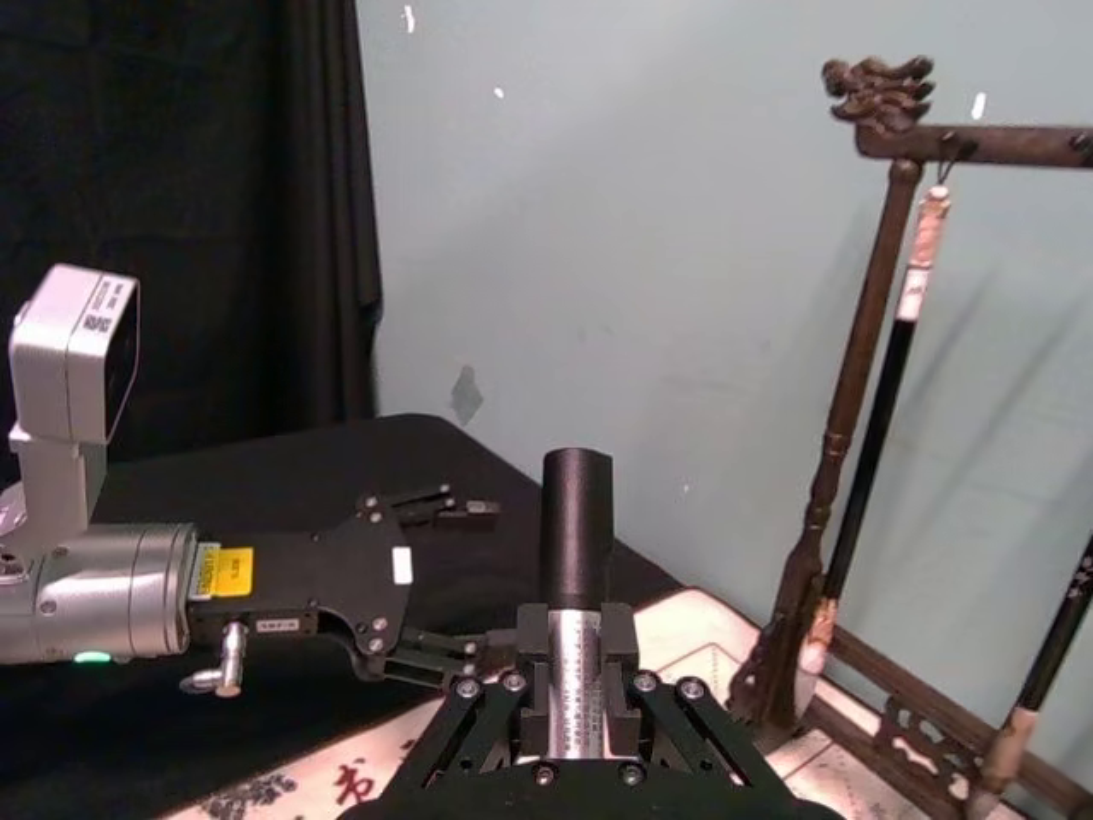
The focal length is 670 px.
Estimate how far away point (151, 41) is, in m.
0.685
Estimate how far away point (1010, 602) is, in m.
0.368
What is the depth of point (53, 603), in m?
0.268
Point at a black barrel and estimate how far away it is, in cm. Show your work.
Pixel: (578, 486)
Opposite edges: (576, 448), (576, 609)
Size in the image = 609 - 448 = 161 px
True size ≈ 4.1 cm
Depth = focal length * true size / size in the image = 670 * 4.1 / 161 = 17.1 cm
